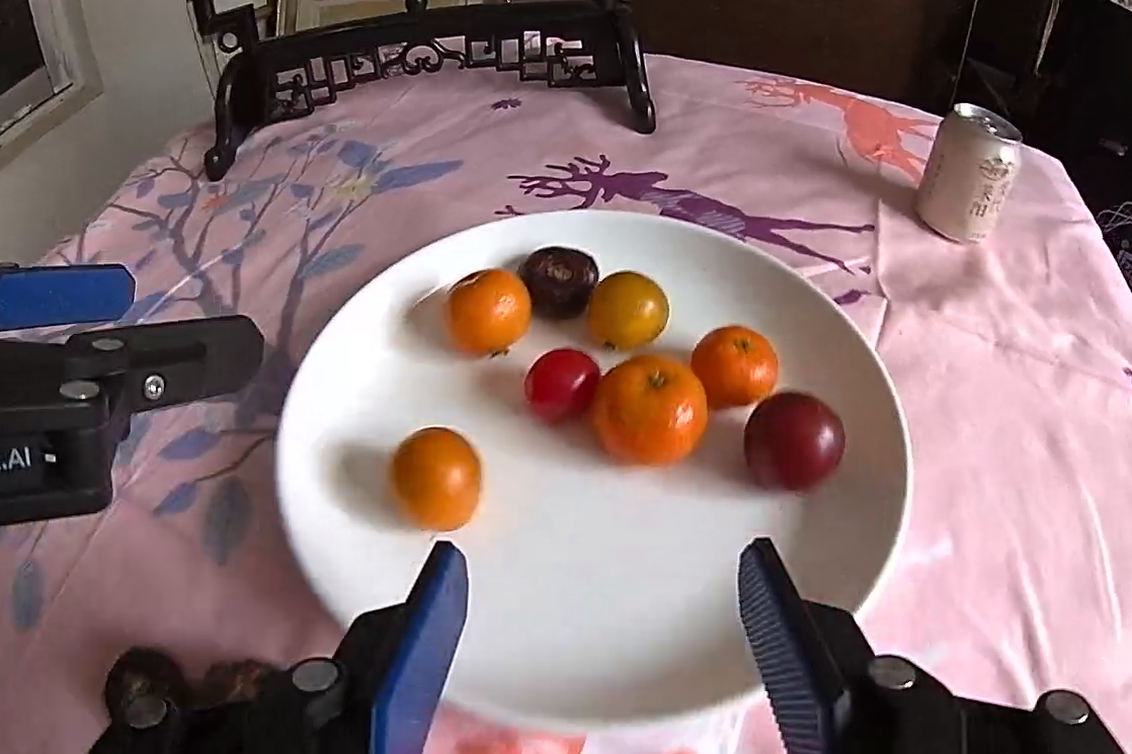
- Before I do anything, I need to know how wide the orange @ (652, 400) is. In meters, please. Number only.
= 0.045
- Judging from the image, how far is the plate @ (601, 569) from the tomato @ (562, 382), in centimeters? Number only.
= 7.8
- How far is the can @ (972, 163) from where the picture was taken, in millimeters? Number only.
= 346
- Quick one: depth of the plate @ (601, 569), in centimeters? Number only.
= 22.7
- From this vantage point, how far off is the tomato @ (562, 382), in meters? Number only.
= 0.255
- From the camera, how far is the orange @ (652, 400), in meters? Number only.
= 0.237
